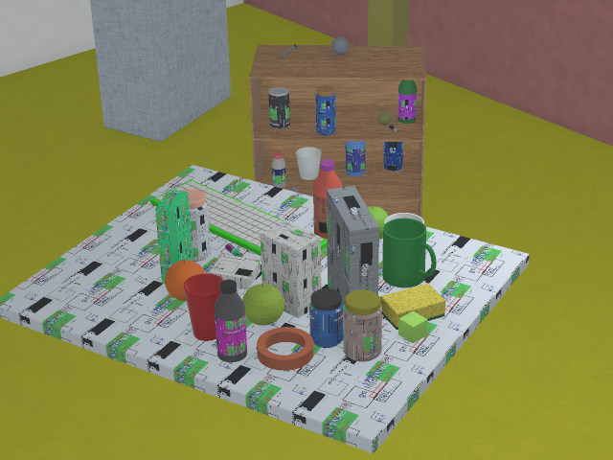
From the look of it, the spot at (129, 162) is 4.74 metres from the camera.
The direct distance between the spot at (433, 384) and the bottle located at (230, 324) works out to 1.36 metres.
Of the two, the spot at (261, 215) and the jar located at (326, 317), the one nearest the camera is the jar located at (326, 317).
Along the camera's viewing axis, the bottle located at (230, 324) is 2.26 metres out.
